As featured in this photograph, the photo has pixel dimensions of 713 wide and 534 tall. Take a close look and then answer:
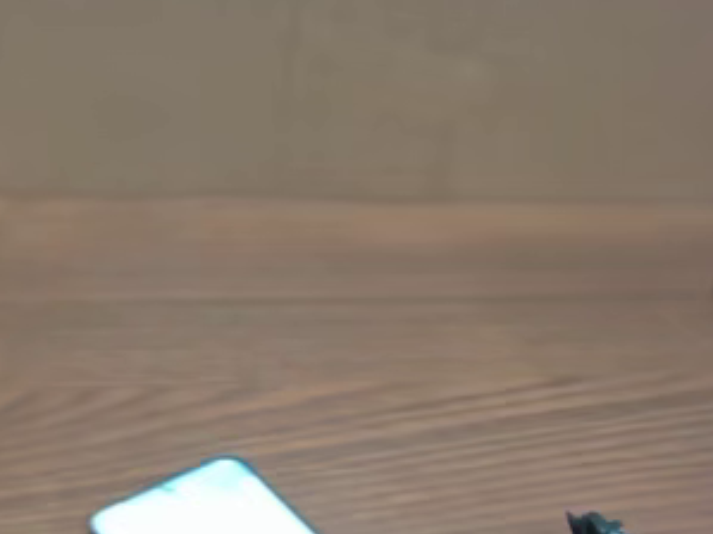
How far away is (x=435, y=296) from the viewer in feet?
1.740

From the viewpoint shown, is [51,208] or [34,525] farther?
[51,208]

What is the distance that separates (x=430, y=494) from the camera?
361 millimetres

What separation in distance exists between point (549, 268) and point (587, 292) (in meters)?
0.037

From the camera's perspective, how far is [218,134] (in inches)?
23.83

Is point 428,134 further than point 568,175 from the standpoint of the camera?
No

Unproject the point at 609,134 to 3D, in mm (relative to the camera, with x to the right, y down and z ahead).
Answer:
(208, -112, 712)

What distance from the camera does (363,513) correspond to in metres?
0.343

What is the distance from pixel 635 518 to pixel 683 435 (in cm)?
8.3

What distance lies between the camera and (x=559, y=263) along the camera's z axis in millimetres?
605

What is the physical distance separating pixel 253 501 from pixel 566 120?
0.480 m

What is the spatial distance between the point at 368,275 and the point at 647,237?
258mm

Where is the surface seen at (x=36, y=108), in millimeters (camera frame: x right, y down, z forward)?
(-239, -120, 552)

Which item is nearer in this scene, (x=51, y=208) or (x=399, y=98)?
(x=51, y=208)

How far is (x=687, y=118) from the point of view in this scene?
728mm

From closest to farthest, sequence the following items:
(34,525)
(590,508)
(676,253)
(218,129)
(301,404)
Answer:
(34,525)
(590,508)
(301,404)
(218,129)
(676,253)

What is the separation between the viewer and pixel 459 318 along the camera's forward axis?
0.509m

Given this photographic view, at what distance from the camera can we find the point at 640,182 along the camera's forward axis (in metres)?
0.745

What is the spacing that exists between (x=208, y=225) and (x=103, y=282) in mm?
118

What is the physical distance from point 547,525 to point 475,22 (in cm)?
40.5

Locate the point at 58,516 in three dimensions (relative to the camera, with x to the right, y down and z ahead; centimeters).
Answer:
(-12.4, 10.5, 30.5)

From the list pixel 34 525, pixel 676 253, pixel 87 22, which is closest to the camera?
pixel 34 525

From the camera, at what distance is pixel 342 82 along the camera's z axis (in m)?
0.617
